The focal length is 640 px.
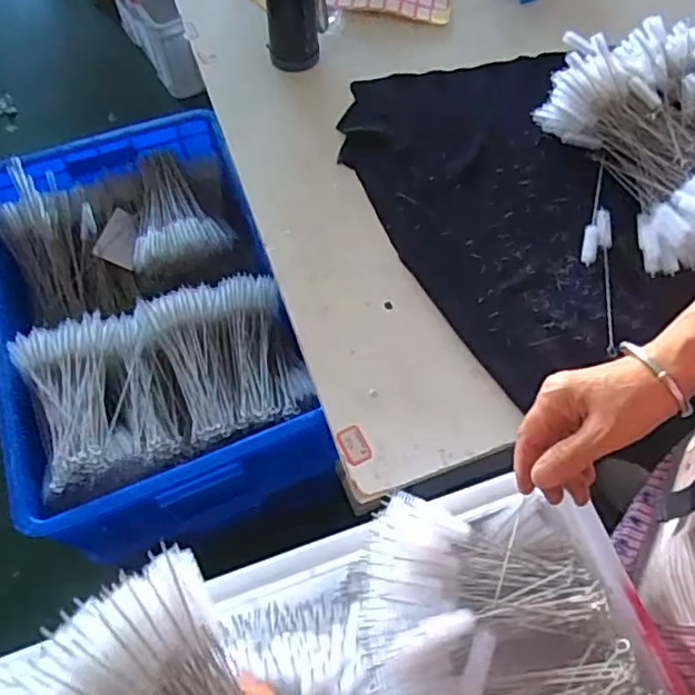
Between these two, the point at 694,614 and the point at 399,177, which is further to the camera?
the point at 399,177

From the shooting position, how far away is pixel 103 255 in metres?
1.05

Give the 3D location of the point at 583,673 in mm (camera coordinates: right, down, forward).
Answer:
(176, 242, 492)

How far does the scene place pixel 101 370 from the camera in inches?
35.33

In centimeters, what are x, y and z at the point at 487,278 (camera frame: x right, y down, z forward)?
(15.9, -7.8, 71.2)

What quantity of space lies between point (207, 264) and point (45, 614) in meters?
0.75

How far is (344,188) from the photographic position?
76.9 cm

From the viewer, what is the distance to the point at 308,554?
0.54m

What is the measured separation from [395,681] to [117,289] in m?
0.79

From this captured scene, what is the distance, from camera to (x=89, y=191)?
3.417 feet

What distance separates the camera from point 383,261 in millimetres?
719

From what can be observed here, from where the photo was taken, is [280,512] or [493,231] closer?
[493,231]

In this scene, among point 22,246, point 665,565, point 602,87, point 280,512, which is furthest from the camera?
point 280,512

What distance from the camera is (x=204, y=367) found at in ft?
2.94

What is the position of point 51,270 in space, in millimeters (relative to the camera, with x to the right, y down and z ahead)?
(-470, -124, 1027)

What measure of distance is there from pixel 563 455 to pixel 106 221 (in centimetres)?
88.9

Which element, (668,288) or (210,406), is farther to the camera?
(210,406)

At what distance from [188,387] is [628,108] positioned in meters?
0.67

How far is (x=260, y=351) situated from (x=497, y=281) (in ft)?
1.22

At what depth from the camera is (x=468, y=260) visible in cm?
72.1

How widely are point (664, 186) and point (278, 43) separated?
0.52 metres

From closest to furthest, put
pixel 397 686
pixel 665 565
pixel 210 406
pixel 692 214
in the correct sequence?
pixel 397 686
pixel 665 565
pixel 692 214
pixel 210 406

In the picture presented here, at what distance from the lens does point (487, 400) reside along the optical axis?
645mm
